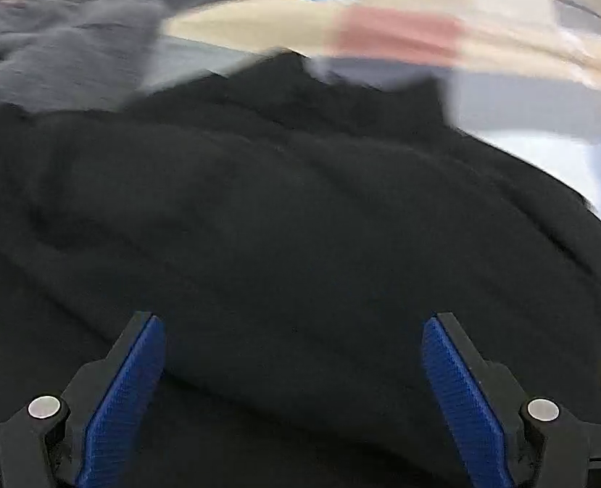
In this image, which is closer: the jacket at pixel (292, 212) or the spot at pixel (507, 132)? -> The jacket at pixel (292, 212).
The spot at pixel (481, 156) — depth? Say it as you would aloud. -> Thirty-four centimetres.
Would you say the spot at pixel (107, 458) lies more than 4 centimetres from where the camera is? (Y/N) -> Y.
how far away is the spot at pixel (115, 440) from the camera in this shot
Say it as you would aloud. -> Eight centimetres.
From the camera's viewpoint, is the spot at pixel (397, 228) closer in than the spot at pixel (262, 21)? (Y/N) -> Y.
Depth estimate for the spot at pixel (151, 448), please. Say it as you would aloud. -> Eighteen centimetres.
